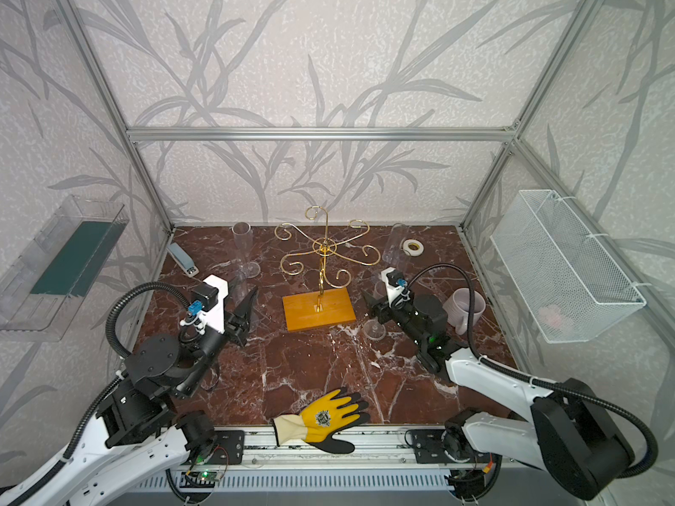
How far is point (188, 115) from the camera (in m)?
0.939
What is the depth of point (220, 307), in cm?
47.3
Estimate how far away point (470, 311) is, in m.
0.643
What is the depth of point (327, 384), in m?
0.851
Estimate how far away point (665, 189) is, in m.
0.596
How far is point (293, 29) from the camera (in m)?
0.776
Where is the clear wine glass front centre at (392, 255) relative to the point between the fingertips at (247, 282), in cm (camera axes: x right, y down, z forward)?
38.9, -4.5, 42.3
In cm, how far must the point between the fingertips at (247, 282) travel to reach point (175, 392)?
20.8
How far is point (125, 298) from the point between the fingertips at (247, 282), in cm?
23.8
